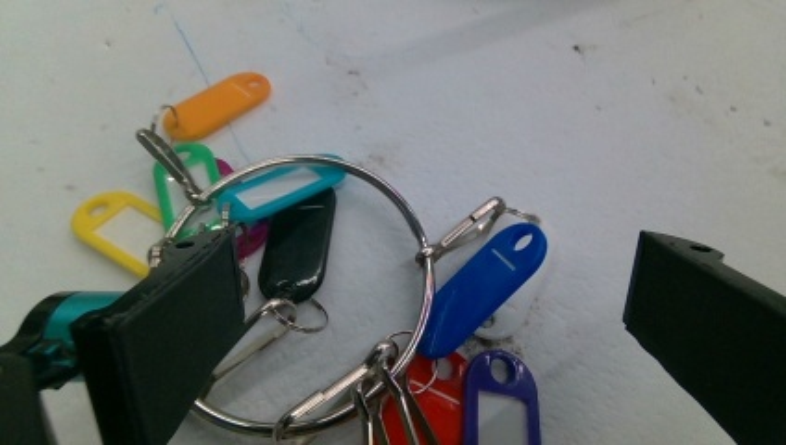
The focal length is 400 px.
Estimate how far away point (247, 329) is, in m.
0.116
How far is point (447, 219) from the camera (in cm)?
14.4
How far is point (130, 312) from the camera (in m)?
0.056
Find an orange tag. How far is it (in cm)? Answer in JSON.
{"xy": [212, 108], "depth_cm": 16.4}
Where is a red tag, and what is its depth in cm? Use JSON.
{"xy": [440, 401], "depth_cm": 10.7}
